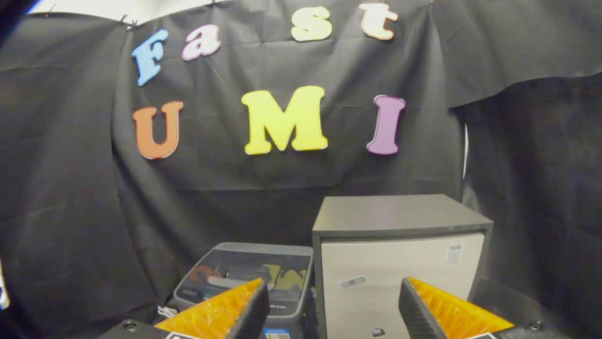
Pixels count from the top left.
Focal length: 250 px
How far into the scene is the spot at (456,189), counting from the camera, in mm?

Roughly 788 mm from the viewpoint.

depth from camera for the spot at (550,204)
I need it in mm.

I'd estimate 457 mm.

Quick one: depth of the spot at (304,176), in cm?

Around 86.4 cm.

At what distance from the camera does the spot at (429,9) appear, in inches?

Maybe 31.5 in.

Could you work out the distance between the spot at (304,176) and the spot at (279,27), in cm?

Roughly 65.9 cm.

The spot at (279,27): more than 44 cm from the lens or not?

Yes.

